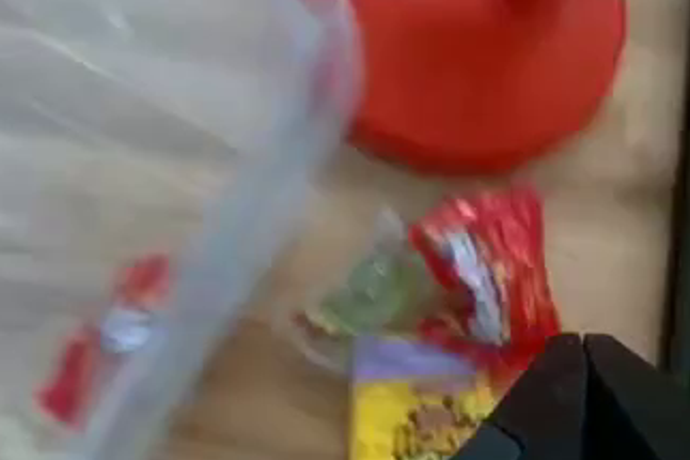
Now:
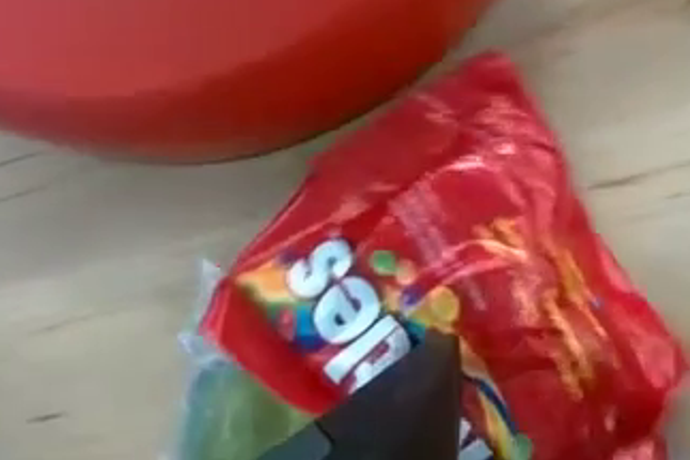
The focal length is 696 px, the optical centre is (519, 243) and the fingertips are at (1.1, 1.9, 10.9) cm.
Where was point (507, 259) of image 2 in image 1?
[521, 262]
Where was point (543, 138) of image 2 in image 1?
[540, 222]
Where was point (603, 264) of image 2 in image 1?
[545, 277]
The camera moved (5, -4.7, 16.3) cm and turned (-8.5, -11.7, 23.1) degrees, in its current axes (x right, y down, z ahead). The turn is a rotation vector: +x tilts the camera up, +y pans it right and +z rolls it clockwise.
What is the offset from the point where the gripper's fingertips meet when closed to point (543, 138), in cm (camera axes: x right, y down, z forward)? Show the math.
In image 1: (540, 222)
Lens distortion: small
Corrected for the turn = (540, 222) rotated by (8.5, 11.7, -23.1) degrees = (651, 82)
Disparity in x = 651 - 543 = 108 px
Pixels from centre = 651 - 519 = 132 px
Depth = (focal length · move right - pixels from centre · move ahead) / disparity = (696 · 5 - 132 · 16.3) / 108 = (3480 - 2151.6) / 108 = 1328.4 / 108 = 12.3 cm
Right of the camera = (x - centre x) · depth / focal length = (543 - 519) · 12.3 / 696 = 0.4 cm
Down from the camera = (y - centre y) · depth / focal length = (138 - 243) · 12.3 / 696 = -1.9 cm
Offset = (right, down, depth) - fingertips = (0.4, -1.9, 12.3) - (1.1, 1.9, 10.9) = (-0.7, -3.8, 1.4) cm
If I closed now, would that point be between the fingertips? no
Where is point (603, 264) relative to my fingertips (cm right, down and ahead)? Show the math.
In image 1: (545, 277)
Lens distortion: small
Corrected for the turn = (545, 277) rotated by (8.5, 11.7, -23.1) degrees = (678, 133)
Disparity in y = 133 - 264 = -131 px
Pixels from centre = 133 - 243 = -110 px
Depth = (focal length · move down - pixels from centre · move ahead) / disparity = (696 · (-4.7) - (-110) · 16.3) / (-131) = (-3271.2 - (-1793)) / (-131) = -1478.2 / (-131) = 11.3 cm
Right of the camera = (x - centre x) · depth / focal length = (603 - 519) · 11.3 / 696 = 1.4 cm
Down from the camera = (y - centre y) · depth / focal length = (264 - 243) · 11.3 / 696 = 0.3 cm
Offset = (right, down, depth) - fingertips = (1.4, 0.3, 11.3) - (1.1, 1.9, 10.9) = (0.3, -1.6, 0.4) cm
If I closed now, would that point be between the fingertips? maybe
